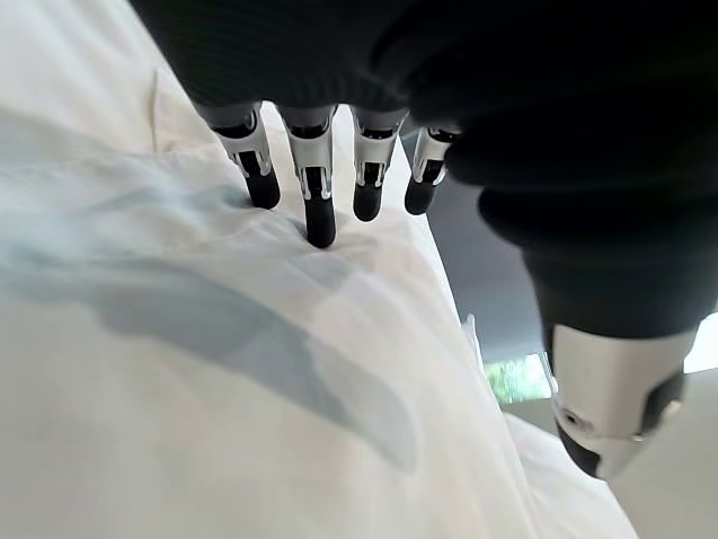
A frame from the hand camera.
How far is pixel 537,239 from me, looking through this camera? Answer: 0.065 metres.
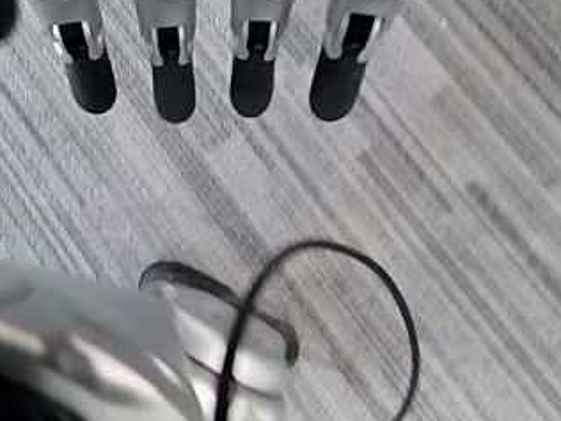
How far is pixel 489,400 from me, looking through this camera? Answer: 0.559 metres.
